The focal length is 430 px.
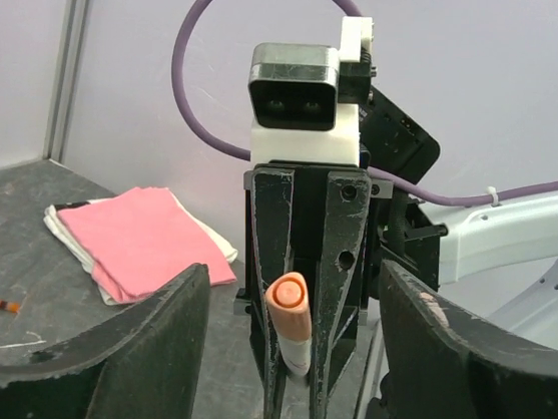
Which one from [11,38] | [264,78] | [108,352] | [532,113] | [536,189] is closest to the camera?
[108,352]

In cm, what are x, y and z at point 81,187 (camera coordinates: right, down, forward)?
(-36.4, -4.0, 81.6)

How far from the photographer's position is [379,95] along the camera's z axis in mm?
285

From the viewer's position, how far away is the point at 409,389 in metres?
0.100

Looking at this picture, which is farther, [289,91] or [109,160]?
[109,160]

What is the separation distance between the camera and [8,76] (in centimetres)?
73.8

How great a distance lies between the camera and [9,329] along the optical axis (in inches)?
19.67

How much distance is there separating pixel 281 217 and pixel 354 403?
1.536 ft

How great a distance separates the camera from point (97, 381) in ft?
0.205

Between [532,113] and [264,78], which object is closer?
[264,78]

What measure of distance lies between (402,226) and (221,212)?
0.546m

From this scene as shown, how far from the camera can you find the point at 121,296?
58.0 centimetres

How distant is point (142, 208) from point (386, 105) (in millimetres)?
548

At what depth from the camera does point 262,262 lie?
21.0 centimetres

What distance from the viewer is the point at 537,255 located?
344mm

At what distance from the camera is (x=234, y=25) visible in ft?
2.351

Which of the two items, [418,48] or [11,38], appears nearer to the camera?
[418,48]

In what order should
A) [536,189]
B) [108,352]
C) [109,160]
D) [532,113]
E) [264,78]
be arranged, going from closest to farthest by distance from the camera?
[108,352], [264,78], [536,189], [532,113], [109,160]

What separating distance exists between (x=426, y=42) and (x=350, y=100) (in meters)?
0.480

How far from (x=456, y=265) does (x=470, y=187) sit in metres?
0.380

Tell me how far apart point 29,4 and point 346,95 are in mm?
711

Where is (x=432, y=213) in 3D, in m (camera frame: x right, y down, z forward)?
(0.124, 0.003, 0.344)

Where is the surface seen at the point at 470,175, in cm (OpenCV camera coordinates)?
(30.0, -5.3, 66.4)
